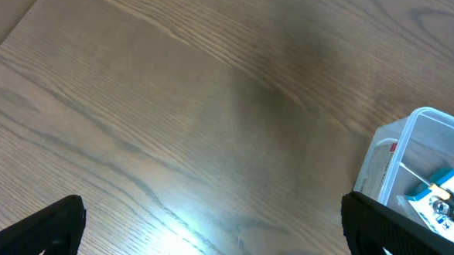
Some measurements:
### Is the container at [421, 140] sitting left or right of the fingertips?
Right for the container at [421, 140].

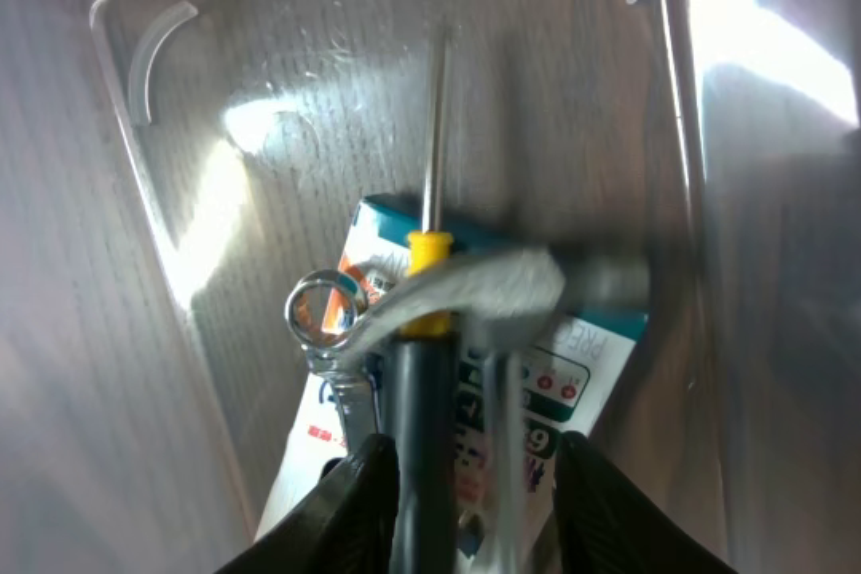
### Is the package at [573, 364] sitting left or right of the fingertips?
Right for the package at [573, 364].

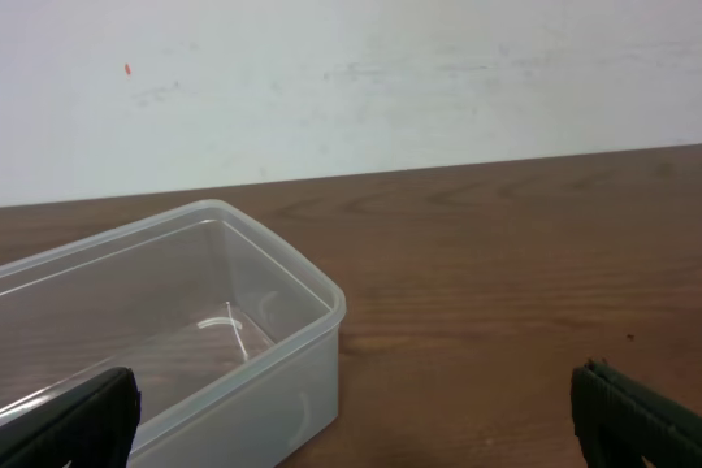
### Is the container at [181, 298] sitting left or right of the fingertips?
Left for the container at [181, 298].

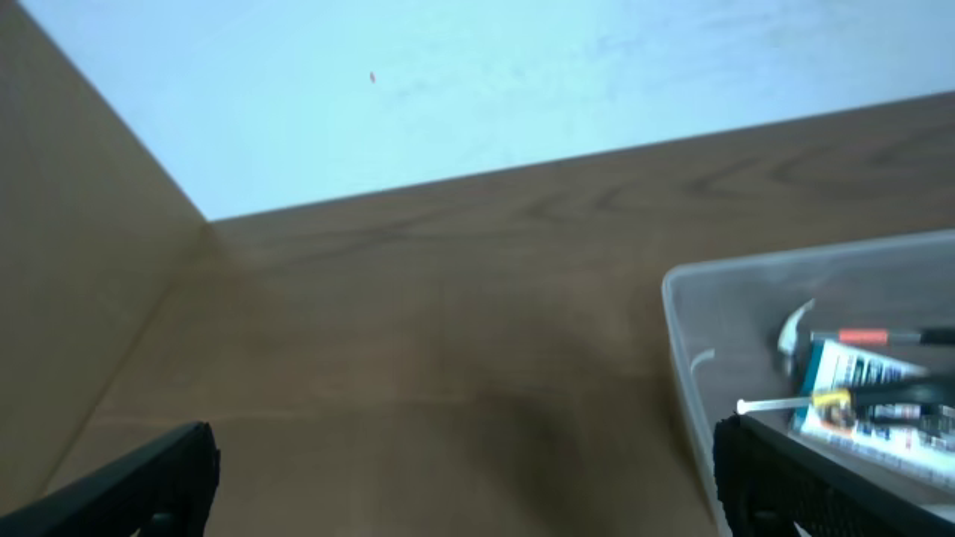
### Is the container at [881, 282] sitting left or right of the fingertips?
Right for the container at [881, 282].

